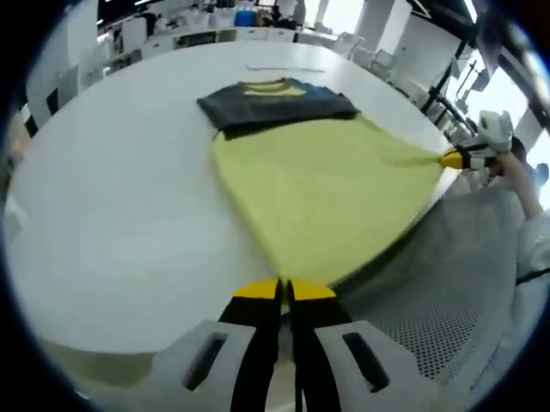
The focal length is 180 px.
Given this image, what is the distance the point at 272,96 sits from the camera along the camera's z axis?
34.6 centimetres

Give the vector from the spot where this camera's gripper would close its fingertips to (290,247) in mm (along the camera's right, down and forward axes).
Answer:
(10, -9, 39)

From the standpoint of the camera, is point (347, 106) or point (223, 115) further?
point (347, 106)

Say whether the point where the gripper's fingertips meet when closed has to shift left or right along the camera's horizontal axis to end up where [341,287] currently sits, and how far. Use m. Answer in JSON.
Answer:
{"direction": "right", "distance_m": 0.066}

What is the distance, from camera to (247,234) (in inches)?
7.44

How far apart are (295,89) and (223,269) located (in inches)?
16.31

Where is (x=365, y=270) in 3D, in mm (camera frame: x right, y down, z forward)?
(98, 81, 189)

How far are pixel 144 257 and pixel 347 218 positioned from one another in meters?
0.230

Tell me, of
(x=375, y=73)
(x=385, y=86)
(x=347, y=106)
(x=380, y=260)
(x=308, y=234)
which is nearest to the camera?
(x=308, y=234)

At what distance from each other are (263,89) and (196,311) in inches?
16.83

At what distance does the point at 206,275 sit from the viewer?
159mm

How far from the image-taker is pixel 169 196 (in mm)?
195

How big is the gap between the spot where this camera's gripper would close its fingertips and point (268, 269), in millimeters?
53

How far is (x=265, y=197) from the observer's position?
0.196 metres

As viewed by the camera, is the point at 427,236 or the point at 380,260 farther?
the point at 427,236

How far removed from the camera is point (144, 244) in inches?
6.26

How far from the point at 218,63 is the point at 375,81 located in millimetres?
723

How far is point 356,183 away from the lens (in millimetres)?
228

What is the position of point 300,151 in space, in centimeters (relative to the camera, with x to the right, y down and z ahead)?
(2.5, -7.1, 25.0)

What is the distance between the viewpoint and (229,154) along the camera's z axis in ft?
0.781

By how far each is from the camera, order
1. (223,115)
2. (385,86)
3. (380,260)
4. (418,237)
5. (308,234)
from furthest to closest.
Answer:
(385,86) > (223,115) > (418,237) > (380,260) > (308,234)

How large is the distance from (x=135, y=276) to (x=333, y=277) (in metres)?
0.206

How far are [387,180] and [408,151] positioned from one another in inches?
4.16

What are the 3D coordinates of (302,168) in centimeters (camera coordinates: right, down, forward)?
(2.6, -4.3, 23.0)

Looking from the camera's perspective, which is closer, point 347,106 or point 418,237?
point 418,237

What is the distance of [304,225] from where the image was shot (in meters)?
0.180

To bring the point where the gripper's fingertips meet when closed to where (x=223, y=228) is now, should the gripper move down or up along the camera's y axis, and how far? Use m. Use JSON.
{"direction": "up", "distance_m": 0.022}
